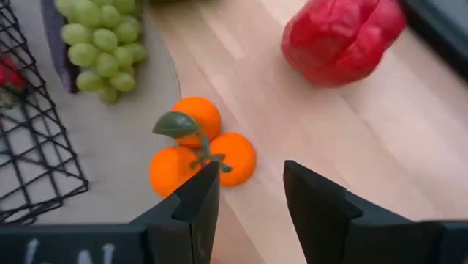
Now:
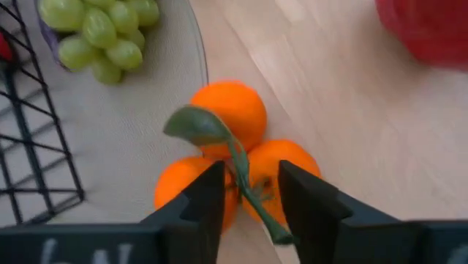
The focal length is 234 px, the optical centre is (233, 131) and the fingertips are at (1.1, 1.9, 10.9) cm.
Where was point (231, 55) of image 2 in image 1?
[196, 81]
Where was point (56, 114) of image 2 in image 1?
[63, 126]
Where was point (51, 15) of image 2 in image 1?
[77, 57]
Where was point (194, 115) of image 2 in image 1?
[175, 116]
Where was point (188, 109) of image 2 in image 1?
[170, 113]
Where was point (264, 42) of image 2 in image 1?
[218, 73]
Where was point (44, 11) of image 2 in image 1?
[73, 54]
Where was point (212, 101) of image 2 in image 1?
[185, 108]
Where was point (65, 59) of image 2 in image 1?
[82, 84]
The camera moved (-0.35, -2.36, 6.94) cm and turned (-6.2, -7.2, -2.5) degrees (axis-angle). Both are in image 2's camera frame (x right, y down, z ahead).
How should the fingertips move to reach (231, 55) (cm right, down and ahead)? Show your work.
Match in image 1: (196, 81)
Lens distortion: small
Without the rotation = (196, 81) rotated by (6.2, 7.2, 2.5) degrees = (228, 54)
Parallax in x = 228 - 231 = -3 px, too small to triangulate
Depth by eye ≈ 15.6 cm
Right of the camera = (x - centre x) · depth / focal length = (231 - 233) · 15.6 / 234 = -0.1 cm
Down from the camera = (y - centre y) · depth / focal length = (55 - 131) · 15.6 / 234 = -5.1 cm
From the fingertips = (right, down, depth) - fingertips = (-0.1, -5.1, 15.6) - (1.1, 1.9, 10.9) = (-1.2, -7.0, 4.7) cm
Would closing now pinch that exact spot? no
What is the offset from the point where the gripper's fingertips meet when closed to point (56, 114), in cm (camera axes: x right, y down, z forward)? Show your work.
Match in image 1: (63, 126)
Lens distortion: small
Without the rotation = (63, 126) rotated by (6.2, 7.2, 2.5) degrees = (104, 96)
Parallax in x = 104 - 56 = 48 px
Pixels from centre = 104 - 233 = -129 px
Depth = (focal length · move right - pixels from centre · move ahead) / parallax = (234 · (-0.35) - (-129) · 6.94) / 48 = (-81.9 - (-895.26)) / 48 = 813.36 / 48 = 16.9 cm
Right of the camera = (x - centre x) · depth / focal length = (56 - 233) · 16.9 / 234 = -12.8 cm
Down from the camera = (y - centre y) · depth / focal length = (114 - 131) · 16.9 / 234 = -1.2 cm
From the fingertips = (right, down, depth) - fingertips = (-12.8, -1.2, 16.9) - (1.1, 1.9, 10.9) = (-13.9, -3.1, 6.0) cm
Would closing now pinch that exact spot? no
